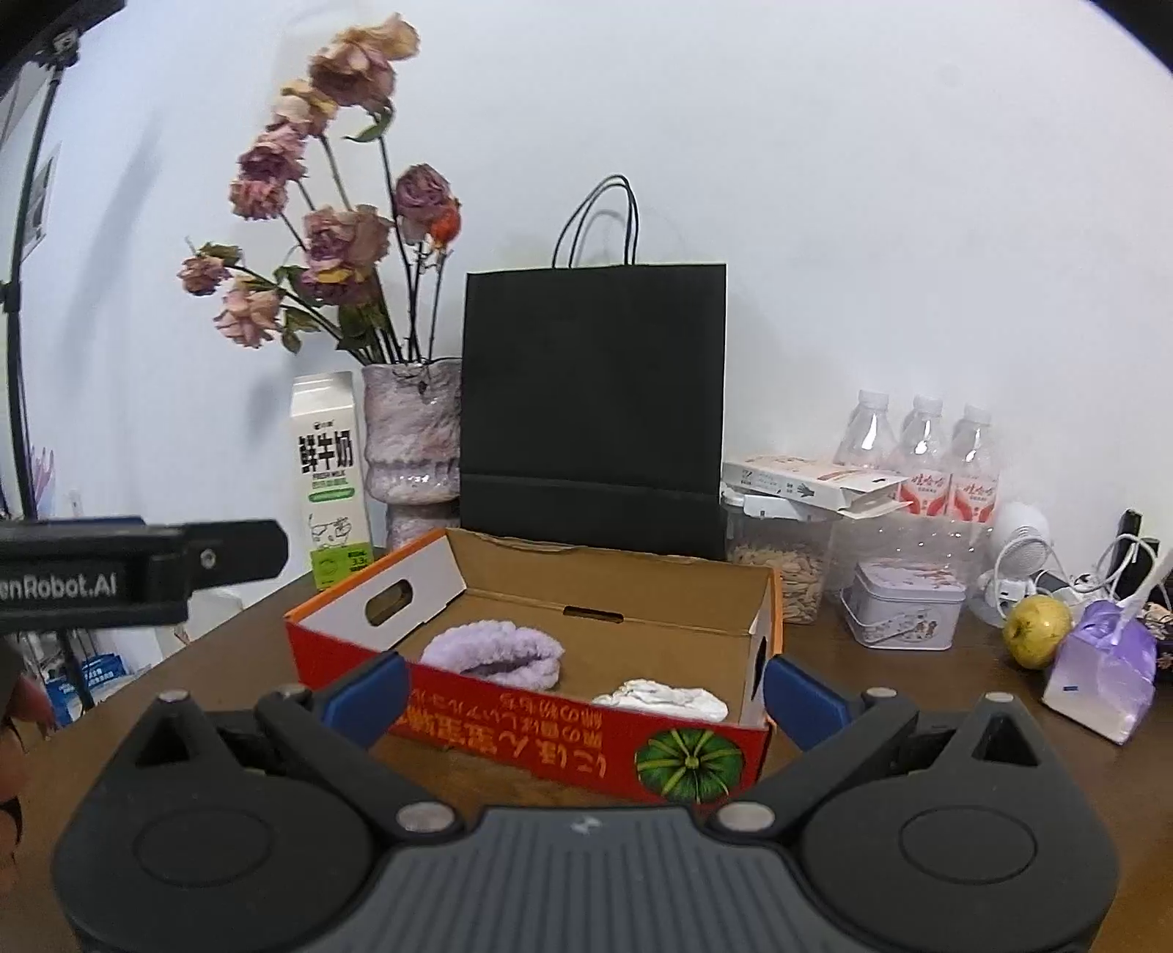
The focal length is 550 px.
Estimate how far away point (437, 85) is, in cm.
51.0
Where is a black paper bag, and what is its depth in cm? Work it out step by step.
Position in the image: (592, 388)
Opposite edges: (591, 544), (594, 267)
Size in pixels = sqrt((594 - 591)^2 + (544 - 267)^2) = 277 px
Physical size: about 25.7 cm
Depth = focal length * physical size / size in pixels = 550 * 25.7 / 277 = 51.0 cm
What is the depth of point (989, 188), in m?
0.389
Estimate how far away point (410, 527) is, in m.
0.571
